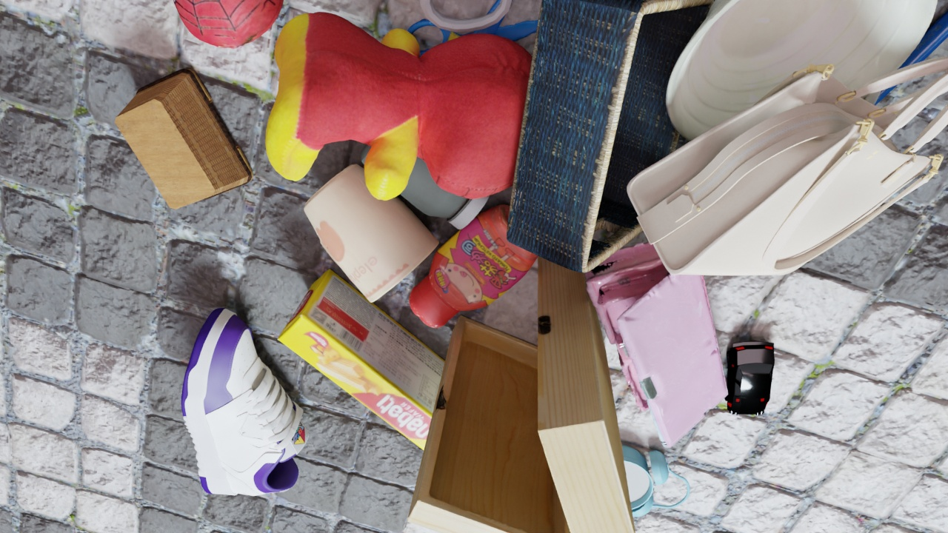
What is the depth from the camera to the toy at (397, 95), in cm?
50.9
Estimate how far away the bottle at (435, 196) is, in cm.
58.8
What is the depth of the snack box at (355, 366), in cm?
67.2
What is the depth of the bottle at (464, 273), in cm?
63.6
